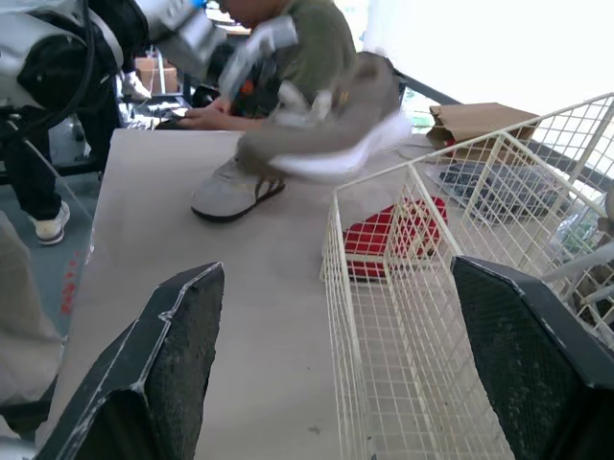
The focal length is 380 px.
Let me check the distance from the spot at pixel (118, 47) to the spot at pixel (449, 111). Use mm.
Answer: About 671 millimetres.
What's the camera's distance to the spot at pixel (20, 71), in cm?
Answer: About 28.2 centimetres.
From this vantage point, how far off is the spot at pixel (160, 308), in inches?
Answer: About 2.8 inches.
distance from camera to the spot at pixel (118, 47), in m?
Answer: About 0.320 metres.
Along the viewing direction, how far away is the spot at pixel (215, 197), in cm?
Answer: About 49.0 centimetres.
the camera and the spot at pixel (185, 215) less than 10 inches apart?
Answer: Nope.
